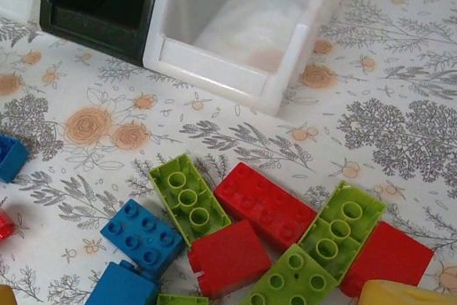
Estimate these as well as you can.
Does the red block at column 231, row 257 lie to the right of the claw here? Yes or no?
Yes

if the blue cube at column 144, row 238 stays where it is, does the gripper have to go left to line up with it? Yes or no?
Yes

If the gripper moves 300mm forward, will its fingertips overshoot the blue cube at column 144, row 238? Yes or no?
Yes

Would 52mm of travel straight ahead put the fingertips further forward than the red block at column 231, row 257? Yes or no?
No

